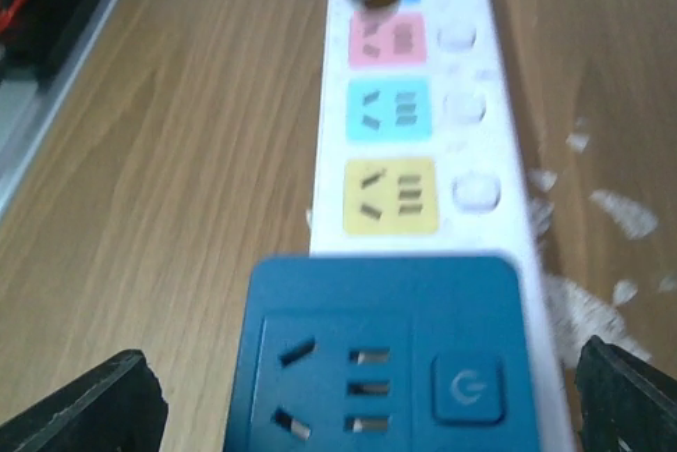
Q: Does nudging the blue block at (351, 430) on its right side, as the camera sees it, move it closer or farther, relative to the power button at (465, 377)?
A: farther
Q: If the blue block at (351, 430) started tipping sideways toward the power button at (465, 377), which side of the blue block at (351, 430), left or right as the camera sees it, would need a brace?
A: right
